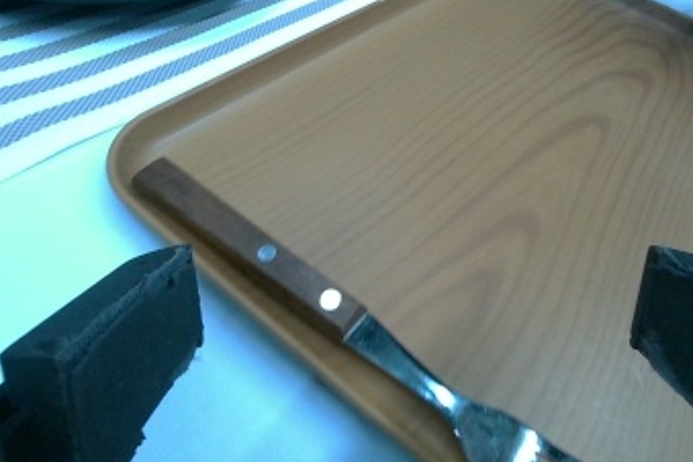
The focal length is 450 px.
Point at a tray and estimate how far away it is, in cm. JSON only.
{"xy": [501, 133], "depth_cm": 22.5}
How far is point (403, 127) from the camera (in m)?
0.215
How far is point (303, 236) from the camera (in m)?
0.168
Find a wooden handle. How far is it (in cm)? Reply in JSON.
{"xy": [279, 270], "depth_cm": 14.7}
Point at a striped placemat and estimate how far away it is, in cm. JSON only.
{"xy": [58, 70], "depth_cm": 20.3}
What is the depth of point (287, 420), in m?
0.130
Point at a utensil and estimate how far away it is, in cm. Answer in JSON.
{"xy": [507, 450], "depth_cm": 12.8}
